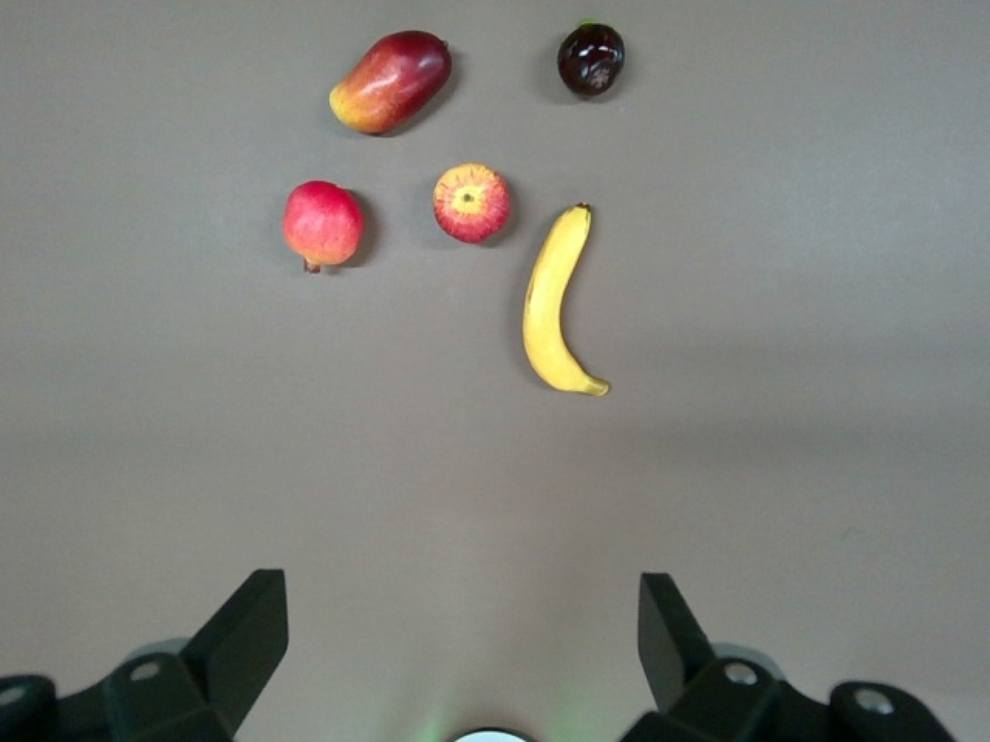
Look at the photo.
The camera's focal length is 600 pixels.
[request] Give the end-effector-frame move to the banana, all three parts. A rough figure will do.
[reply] The arm brings its fingertips to the banana by translating the gripper 6 centimetres to the right, 4 centimetres up and 44 centimetres forward.
